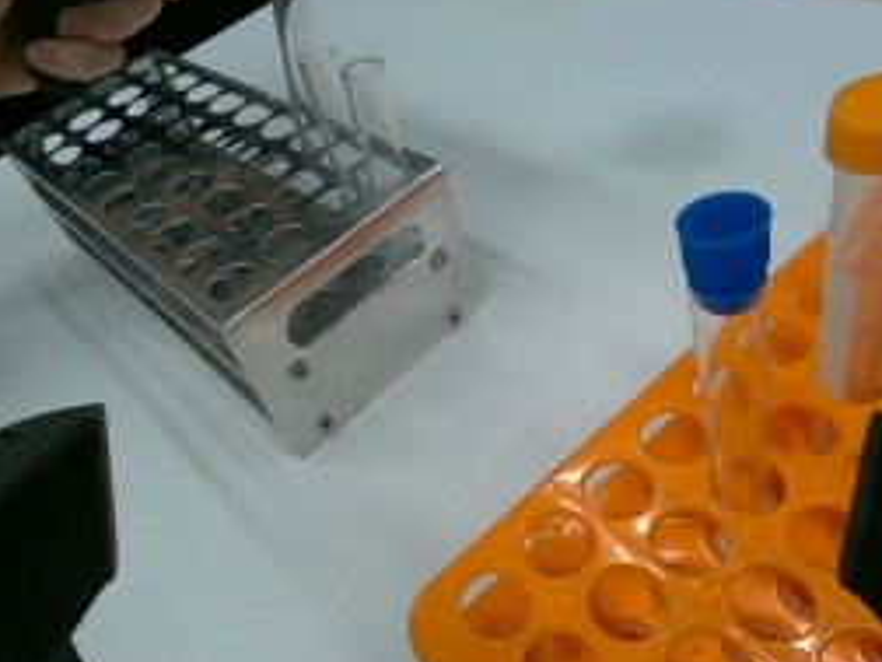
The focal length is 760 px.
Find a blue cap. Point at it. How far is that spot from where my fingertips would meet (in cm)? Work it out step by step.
Where the fingertips would meet: at (458, 415), depth ≈ 11.2 cm
Blue cap: at (726, 218), depth ≈ 14.0 cm
Forward = object depth − fingertip depth = 14.0 − 11.2 = 2.8 cm
Right of the fingertips ≈ 5.1 cm
Down from the fingertips ≈ -3.5 cm
Total distance = √(forward² + right² + down²) = √(2.8² + 5.1² + (-3.5)²) = 6.8 cm
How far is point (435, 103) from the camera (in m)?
0.456
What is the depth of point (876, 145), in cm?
14.6
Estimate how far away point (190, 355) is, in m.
0.357
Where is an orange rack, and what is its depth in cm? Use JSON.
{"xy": [642, 635], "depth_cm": 18.4}
